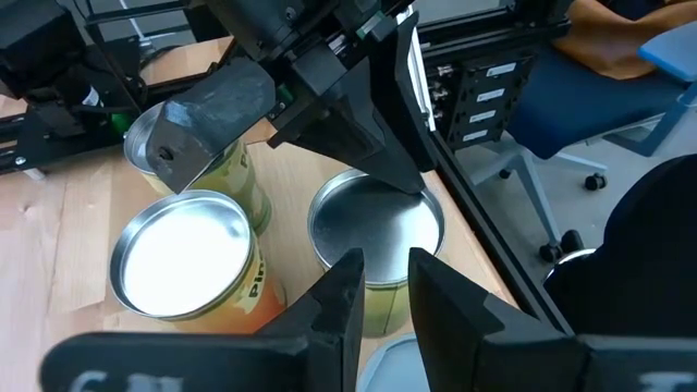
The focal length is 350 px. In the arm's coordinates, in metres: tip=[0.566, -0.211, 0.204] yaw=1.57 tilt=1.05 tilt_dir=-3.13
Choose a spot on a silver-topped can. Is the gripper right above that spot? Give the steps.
Silver-topped can: pixel (375, 222)
Spot straight below the gripper: (375, 355)
Offset right in the image ≈ 0.000 m
Offset up in the image ≈ 0.048 m
Image right, in the arm's axes = (cos(yaw), sin(yaw)) = (cos(1.57), sin(1.57)) = (0.001, 1.000)
Image up, in the arm's axes = (-sin(yaw), cos(yaw)) = (-1.000, 0.001)
Move = offset right × image right + offset up × image up = 0.000 × (0.001, 1.000) + 0.048 × (-1.000, 0.001) = (-0.048, 0.000) m
Target = tip + move = (0.566, -0.211) + (-0.048, 0.000) = (0.518, -0.211) m
Distance to move = √((-0.048)² + 0.000²) = 0.048 m
Lined up (within 0.02 m)? 0.048 ≥ 0.02, so no
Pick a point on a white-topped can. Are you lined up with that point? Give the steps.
White-topped can: pixel (186, 261)
Spot straight below the gripper: (375, 355)
Offset right in the image ≈ -0.091 m
Offset up in the image ≈ 0.031 m
Image right, in the arm's axes = (cos(yaw), sin(yaw)) = (cos(1.57), sin(1.57)) = (0.001, 1.000)
Image up, in the arm's axes = (-sin(yaw), cos(yaw)) = (-1.000, 0.001)
Move = offset right × image right + offset up × image up = -0.091 × (0.001, 1.000) + 0.031 × (-1.000, 0.001) = (-0.031, -0.091) m
Target = tip + move = (0.566, -0.211) + (-0.031, -0.091) = (0.535, -0.302) m
Distance to move = √((-0.031)² + (-0.091)²) = 0.096 m
Lined up (within 0.02 m)? 0.096 ≥ 0.02, so no
